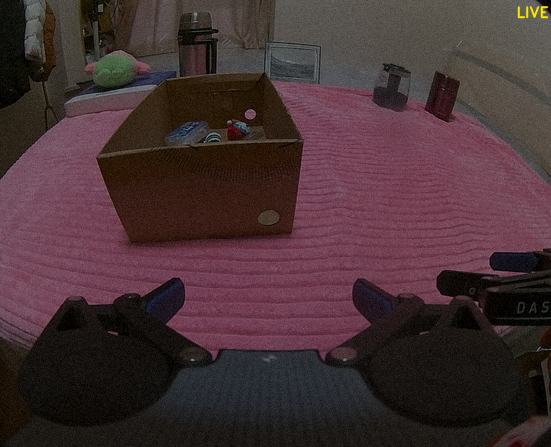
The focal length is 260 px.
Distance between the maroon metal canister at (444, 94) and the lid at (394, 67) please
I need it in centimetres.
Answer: 24.8 centimetres
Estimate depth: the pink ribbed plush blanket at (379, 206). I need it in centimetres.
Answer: 36.6 centimetres
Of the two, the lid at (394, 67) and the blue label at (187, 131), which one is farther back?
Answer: The lid
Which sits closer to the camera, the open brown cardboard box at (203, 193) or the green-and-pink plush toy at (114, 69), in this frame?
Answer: The open brown cardboard box
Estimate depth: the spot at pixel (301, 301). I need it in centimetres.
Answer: 25.0 centimetres
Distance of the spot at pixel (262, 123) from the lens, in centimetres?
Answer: 55.1 centimetres
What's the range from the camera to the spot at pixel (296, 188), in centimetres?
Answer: 27.4 centimetres
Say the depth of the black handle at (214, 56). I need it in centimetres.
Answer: 70.9 centimetres
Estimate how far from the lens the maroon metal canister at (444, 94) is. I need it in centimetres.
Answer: 71.8 centimetres
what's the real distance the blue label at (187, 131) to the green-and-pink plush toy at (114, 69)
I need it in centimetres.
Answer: 49.4 centimetres
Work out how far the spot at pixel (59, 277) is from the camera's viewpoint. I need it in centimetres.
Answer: 24.2 centimetres
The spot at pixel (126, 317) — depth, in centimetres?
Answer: 7.4 centimetres
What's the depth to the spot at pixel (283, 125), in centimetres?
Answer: 31.6 centimetres
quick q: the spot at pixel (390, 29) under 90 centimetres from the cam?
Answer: No
